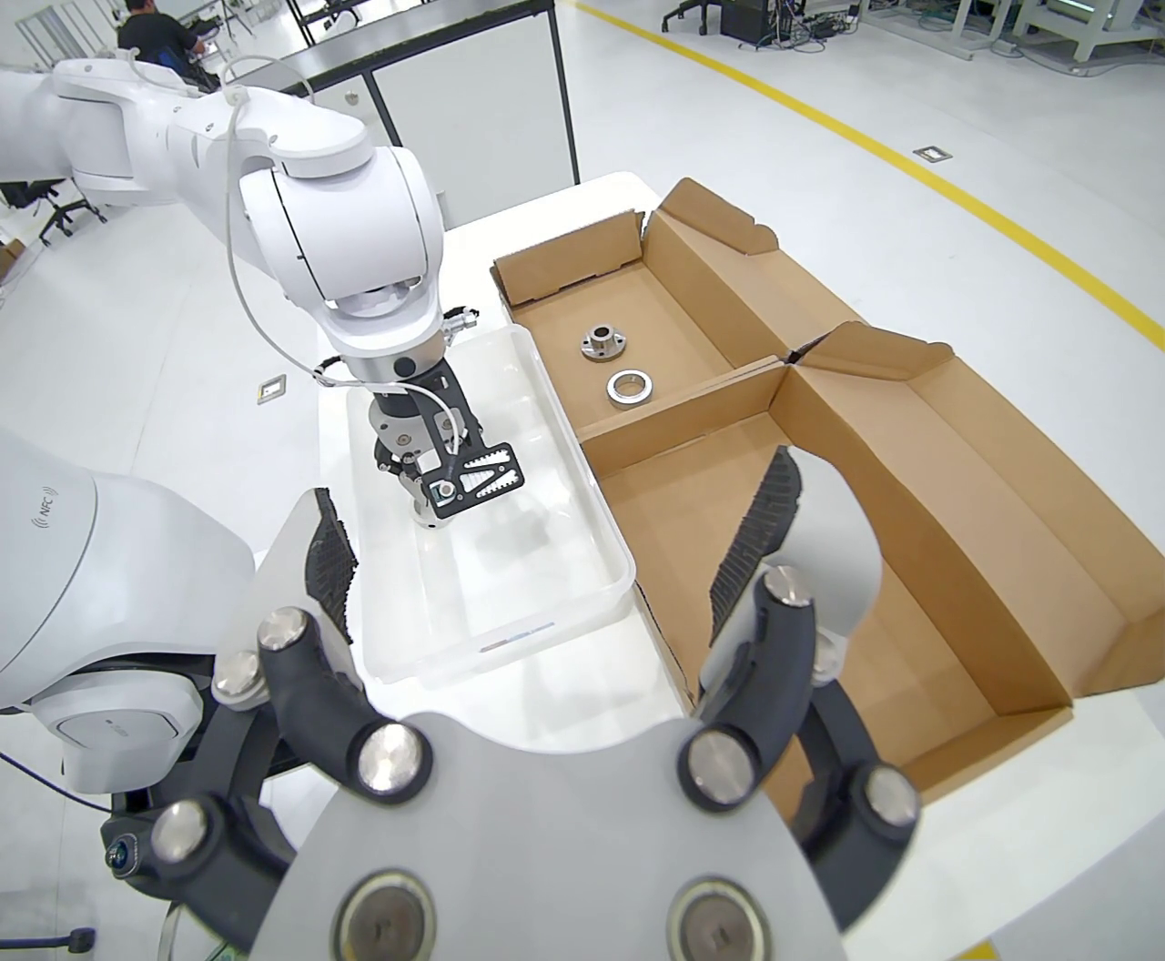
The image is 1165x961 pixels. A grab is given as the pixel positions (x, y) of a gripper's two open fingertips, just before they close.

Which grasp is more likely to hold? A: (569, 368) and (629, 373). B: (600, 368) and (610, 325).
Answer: B

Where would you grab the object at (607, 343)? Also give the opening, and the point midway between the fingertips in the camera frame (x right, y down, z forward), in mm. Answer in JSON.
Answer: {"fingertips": [[573, 345], [633, 345]], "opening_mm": 74, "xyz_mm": [49, -145, 537]}

